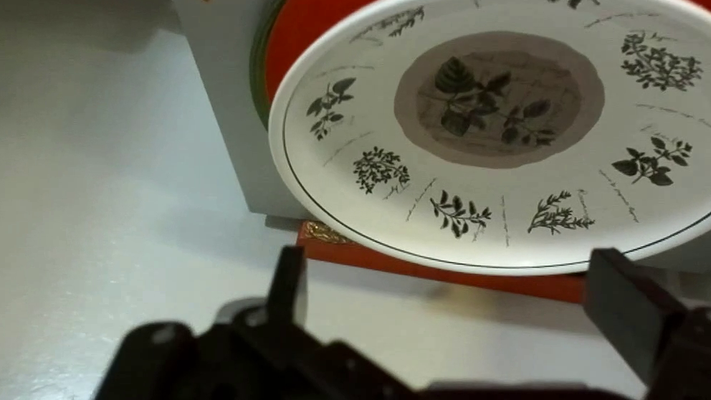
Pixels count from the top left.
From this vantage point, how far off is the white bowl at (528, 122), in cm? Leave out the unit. 41.1
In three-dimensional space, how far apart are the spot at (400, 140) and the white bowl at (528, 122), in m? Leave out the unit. 0.105
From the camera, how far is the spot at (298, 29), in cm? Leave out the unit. 36.9
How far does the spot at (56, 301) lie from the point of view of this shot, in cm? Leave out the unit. 65.1
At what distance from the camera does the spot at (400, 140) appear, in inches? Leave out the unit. 17.8
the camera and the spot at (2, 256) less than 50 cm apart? nope
